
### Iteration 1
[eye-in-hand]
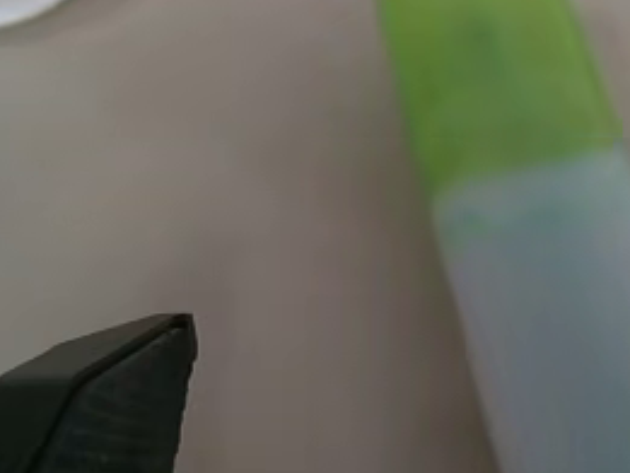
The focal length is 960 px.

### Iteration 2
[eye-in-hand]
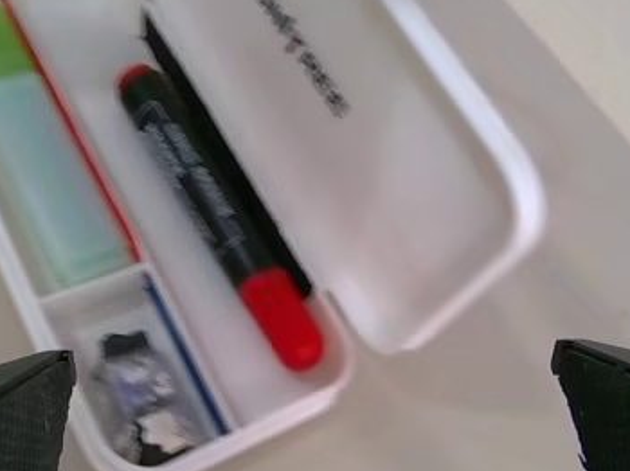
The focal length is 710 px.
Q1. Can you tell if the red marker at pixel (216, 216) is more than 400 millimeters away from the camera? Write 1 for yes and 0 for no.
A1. 0

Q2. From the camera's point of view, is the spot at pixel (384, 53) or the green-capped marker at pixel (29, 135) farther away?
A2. the green-capped marker at pixel (29, 135)

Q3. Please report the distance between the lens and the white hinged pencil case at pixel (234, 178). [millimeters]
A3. 262 millimeters

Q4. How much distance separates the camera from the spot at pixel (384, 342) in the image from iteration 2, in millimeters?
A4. 238 millimeters

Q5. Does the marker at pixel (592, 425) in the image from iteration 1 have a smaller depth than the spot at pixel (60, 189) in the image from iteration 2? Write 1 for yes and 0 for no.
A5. 1

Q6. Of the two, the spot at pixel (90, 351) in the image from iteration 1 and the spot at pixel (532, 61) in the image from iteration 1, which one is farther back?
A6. the spot at pixel (532, 61) in the image from iteration 1

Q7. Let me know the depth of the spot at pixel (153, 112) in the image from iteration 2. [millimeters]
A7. 265 millimeters

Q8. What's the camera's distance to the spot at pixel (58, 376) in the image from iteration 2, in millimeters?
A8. 93 millimeters

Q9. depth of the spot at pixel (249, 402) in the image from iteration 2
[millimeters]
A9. 237 millimeters

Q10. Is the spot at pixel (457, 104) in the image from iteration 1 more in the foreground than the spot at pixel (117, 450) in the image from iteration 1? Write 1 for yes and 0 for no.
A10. 0

